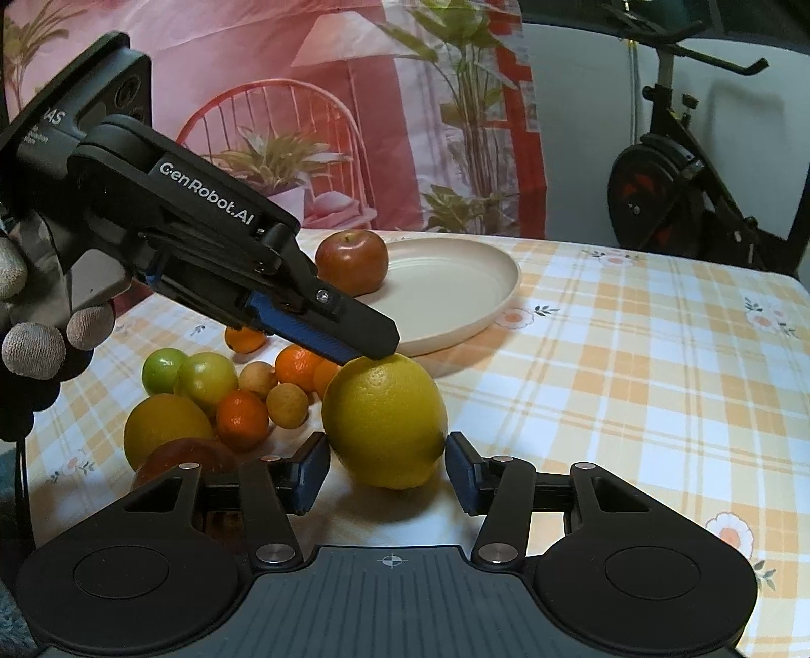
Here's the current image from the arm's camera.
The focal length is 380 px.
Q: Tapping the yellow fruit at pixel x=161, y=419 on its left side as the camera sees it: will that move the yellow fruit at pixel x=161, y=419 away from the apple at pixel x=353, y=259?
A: no
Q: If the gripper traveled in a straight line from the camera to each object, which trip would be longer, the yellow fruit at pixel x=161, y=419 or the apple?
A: the apple
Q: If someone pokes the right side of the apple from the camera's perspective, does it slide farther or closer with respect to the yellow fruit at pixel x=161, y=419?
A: closer
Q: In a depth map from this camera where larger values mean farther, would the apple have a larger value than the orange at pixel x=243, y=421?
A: yes
